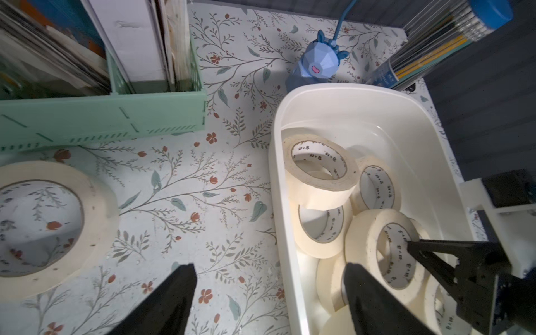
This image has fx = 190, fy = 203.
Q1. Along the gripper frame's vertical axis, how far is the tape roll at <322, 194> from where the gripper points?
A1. 4.9 centimeters down.

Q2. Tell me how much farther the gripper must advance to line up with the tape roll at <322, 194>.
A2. ~13.5 centimeters.

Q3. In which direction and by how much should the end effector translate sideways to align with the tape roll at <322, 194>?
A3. 7.0 centimeters to the right.

